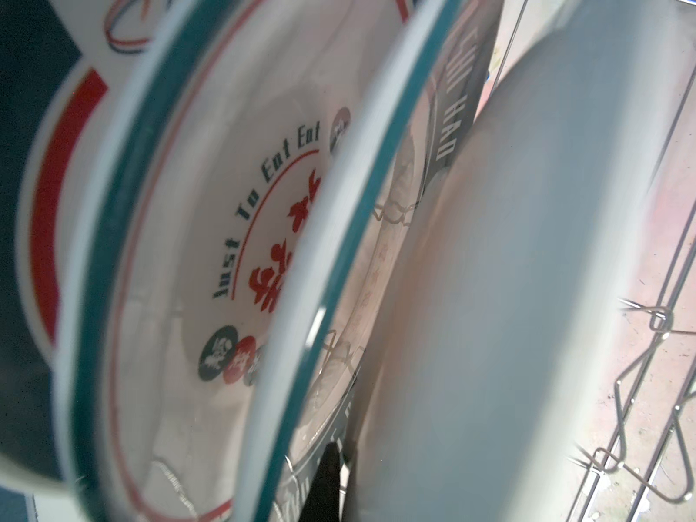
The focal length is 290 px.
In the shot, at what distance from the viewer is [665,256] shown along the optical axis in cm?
22.3

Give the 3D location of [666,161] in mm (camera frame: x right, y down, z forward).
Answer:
(243, -71, 228)

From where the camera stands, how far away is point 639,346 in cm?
21.9

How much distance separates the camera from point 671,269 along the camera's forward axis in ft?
0.727

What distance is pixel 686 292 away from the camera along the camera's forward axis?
0.220 metres

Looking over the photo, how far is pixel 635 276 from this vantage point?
8.80 inches

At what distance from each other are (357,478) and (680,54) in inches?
13.99

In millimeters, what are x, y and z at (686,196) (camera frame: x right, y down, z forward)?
(257, -45, 225)

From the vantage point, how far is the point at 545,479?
0.235 ft

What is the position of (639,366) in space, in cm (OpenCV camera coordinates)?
(22.5, 7.6, 21.8)

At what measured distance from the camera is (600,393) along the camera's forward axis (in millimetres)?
219

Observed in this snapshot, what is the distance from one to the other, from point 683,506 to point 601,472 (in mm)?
64

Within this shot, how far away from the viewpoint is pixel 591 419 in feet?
0.715

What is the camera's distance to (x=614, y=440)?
0.215 metres
